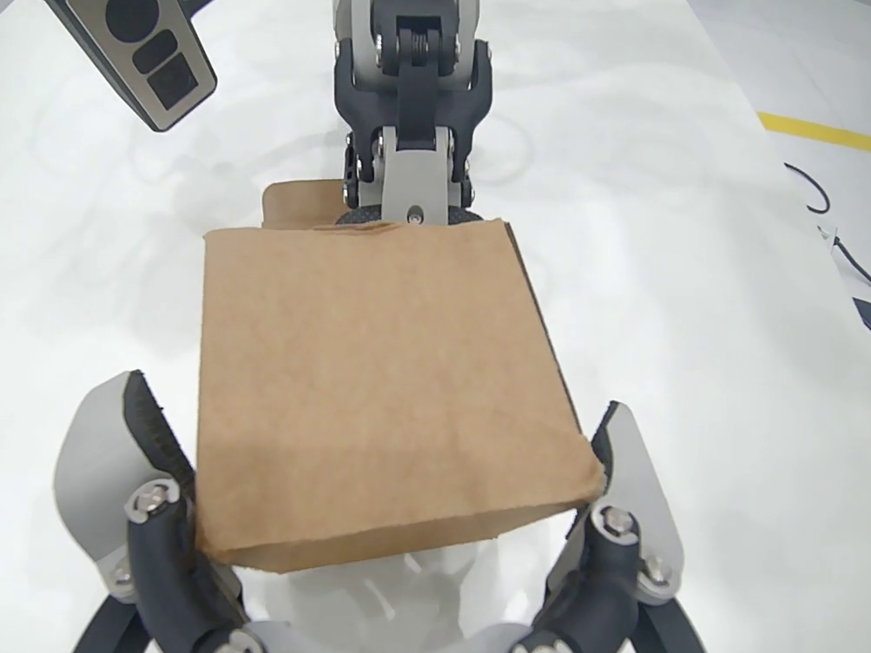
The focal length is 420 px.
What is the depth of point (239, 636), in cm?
6.1
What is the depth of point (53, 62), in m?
0.258
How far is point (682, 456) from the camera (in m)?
0.182
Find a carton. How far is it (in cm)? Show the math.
Pixel: (373, 380)
Endpoints: (199, 403), (566, 391)
Apparent size = sqrt((566 - 199)^2 + (403 - 391)^2) = 367 px
Physical size ≈ 8.2 cm
Distance = focal length * physical size / apparent size = 420 * 8.2 / 367 = 9.4 cm
